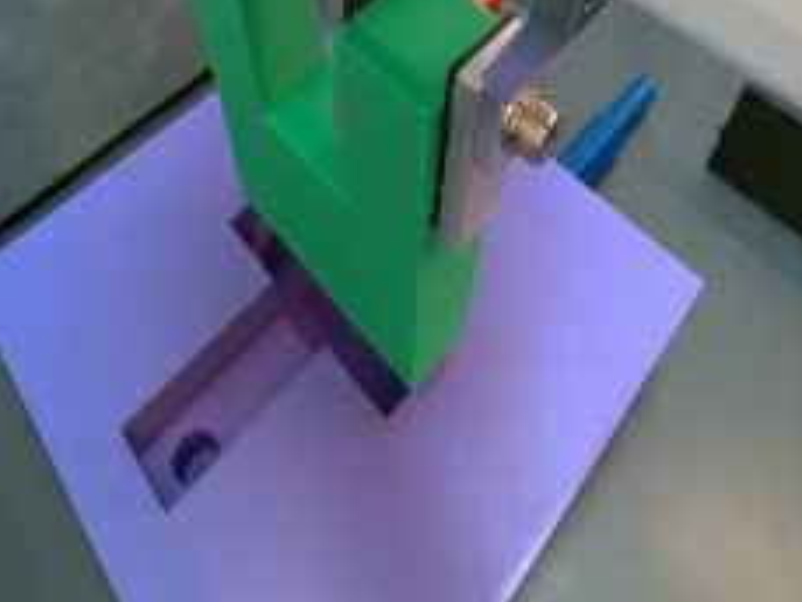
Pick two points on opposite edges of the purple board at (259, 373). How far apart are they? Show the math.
Real size ≈ 23.9 cm
Opposite edges: (31, 232), (540, 547)
Size in the image = √((540 − 31)² + (547 − 232)²) = 599 px
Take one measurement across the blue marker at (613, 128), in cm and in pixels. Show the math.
Real size ≈ 2.1 cm
Opposite edges: (600, 116), (626, 139)
Size in the image = √((626 − 600)² + (139 − 116)²) = 35 px
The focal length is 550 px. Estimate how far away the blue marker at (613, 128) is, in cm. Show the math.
Depth = focal length × real size ÷ size in the image = 550 × 2.1 ÷ 35 = 33.0 cm
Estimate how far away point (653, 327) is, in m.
0.225
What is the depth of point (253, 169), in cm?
20.9
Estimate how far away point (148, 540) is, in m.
0.188
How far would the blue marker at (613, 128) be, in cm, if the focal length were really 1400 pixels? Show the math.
Depth = focal length × real size ÷ size in the image = 1400 × 2.1 ÷ 35 = 84.0 cm
